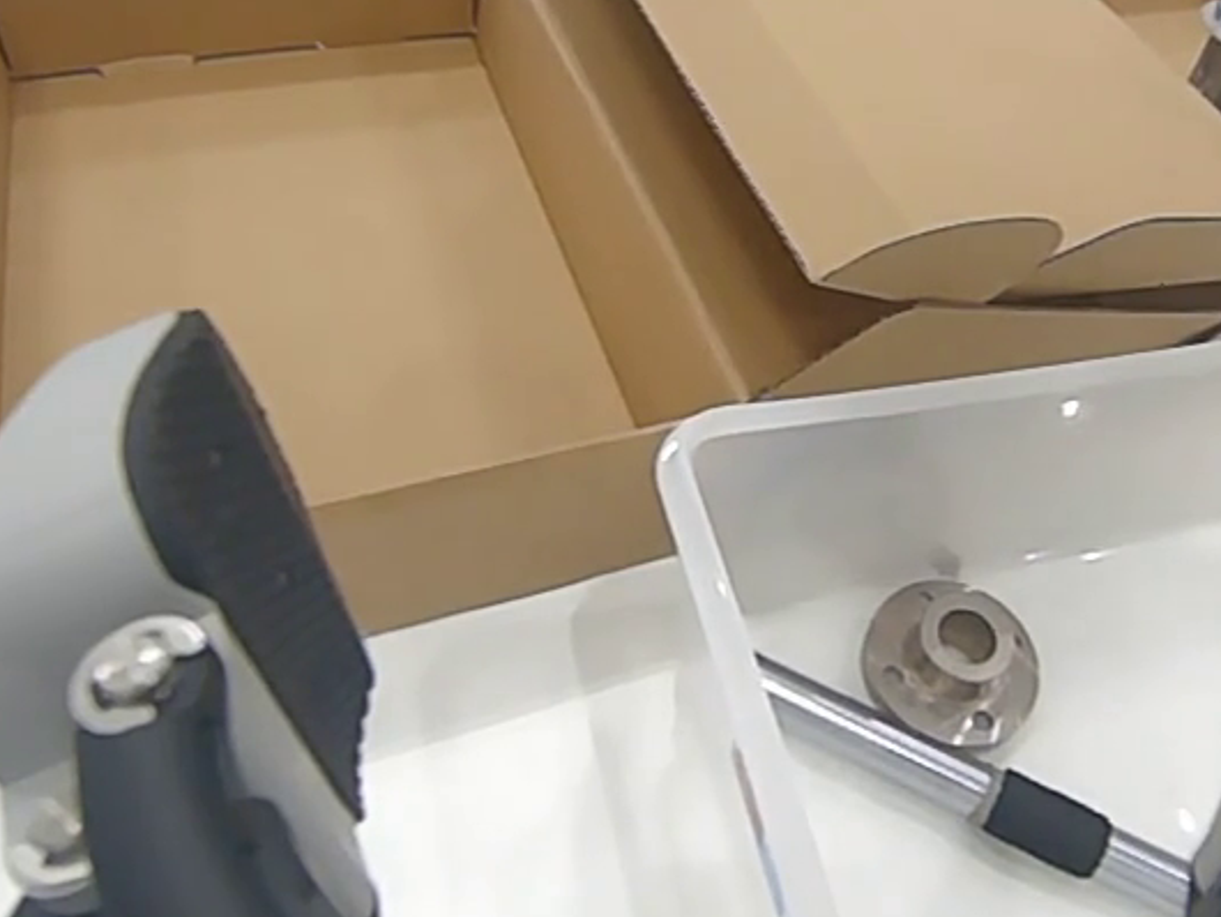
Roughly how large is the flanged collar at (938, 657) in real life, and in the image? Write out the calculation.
Actual size ≈ 5.6 cm
Opposite edges: (866, 629), (1035, 696)
Apparent size = √((1035 - 866)² + (696 - 629)²) = 182 px
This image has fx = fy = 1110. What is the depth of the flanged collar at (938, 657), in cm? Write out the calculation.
Distance = focal length × actual size / apparent size = 1110 × 5.6 / 182 = 34.2 cm
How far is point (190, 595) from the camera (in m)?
0.088
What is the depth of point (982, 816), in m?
0.318
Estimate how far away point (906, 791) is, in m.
0.330
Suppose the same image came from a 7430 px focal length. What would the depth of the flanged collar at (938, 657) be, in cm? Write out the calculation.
Distance = focal length × actual size / apparent size = 7430 × 5.6 / 182 = 228.6 cm
